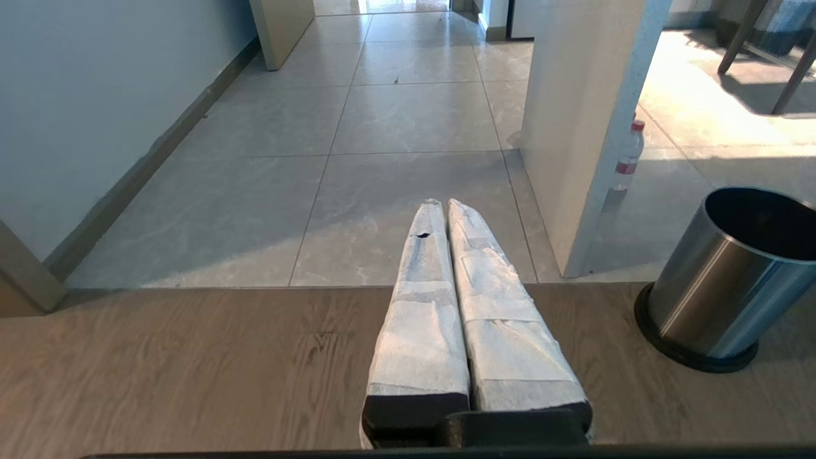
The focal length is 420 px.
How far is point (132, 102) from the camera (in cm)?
134.1
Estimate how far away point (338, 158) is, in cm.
146.3
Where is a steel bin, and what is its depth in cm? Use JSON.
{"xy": [727, 281], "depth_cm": 70.0}
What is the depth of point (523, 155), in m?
1.400
